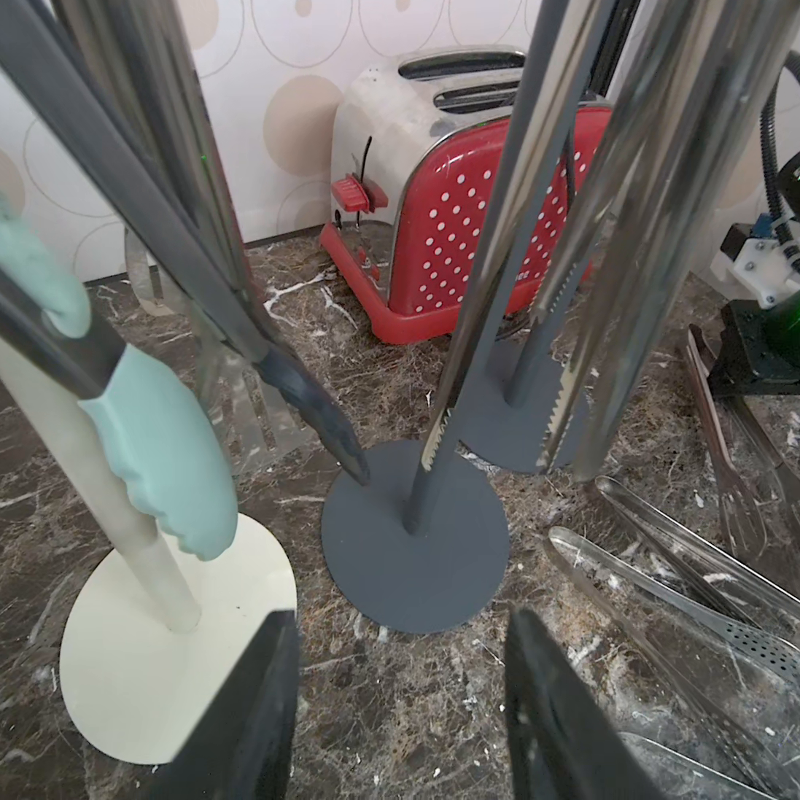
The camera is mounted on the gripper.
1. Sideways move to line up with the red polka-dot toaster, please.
2.2 centimetres to the right
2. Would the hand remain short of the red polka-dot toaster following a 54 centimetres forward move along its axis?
no
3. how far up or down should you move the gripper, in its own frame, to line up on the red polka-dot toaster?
8.0 centimetres up
